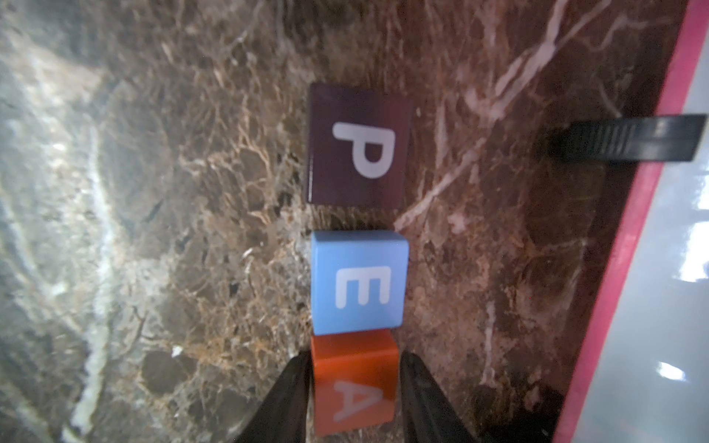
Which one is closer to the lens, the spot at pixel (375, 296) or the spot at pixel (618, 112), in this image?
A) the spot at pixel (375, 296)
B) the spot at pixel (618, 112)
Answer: A
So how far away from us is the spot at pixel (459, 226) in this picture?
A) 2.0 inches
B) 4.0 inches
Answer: B
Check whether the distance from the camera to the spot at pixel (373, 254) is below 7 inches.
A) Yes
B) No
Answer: A
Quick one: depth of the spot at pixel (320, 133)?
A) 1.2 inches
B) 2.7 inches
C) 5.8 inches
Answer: B
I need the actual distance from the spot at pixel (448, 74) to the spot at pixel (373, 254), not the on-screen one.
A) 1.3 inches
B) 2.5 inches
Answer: B
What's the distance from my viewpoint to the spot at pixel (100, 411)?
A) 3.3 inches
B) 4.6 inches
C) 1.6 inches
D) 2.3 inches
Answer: A
